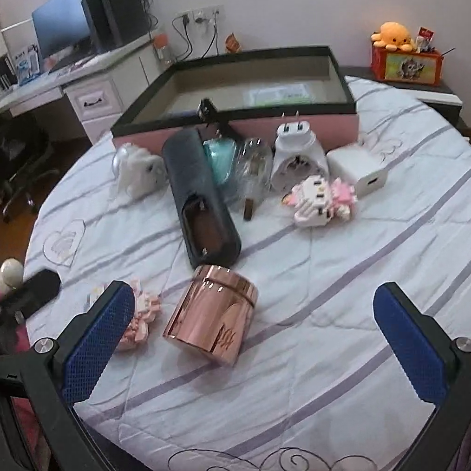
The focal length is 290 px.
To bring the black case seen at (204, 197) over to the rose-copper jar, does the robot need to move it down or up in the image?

down

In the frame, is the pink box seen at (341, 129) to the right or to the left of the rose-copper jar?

right

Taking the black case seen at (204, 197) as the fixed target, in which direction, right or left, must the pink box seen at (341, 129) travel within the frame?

left

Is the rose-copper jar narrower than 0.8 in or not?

no

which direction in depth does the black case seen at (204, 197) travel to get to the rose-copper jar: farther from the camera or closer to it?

closer

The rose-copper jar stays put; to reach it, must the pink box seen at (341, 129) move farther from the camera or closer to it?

closer

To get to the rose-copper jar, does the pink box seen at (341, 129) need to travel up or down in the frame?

down

